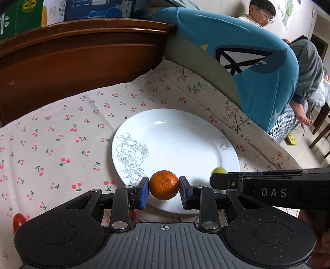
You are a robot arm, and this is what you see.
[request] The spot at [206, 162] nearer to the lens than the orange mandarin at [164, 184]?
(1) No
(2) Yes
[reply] 1
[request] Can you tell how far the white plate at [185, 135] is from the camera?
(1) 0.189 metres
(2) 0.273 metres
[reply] 2
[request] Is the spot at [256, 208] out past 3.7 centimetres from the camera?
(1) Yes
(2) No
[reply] 1
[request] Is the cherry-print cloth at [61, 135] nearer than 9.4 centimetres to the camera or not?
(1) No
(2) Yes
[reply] 1
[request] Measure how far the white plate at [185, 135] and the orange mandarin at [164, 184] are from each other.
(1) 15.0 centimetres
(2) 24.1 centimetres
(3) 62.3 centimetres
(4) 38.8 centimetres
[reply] 1
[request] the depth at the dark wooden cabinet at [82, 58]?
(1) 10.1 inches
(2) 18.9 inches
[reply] 1
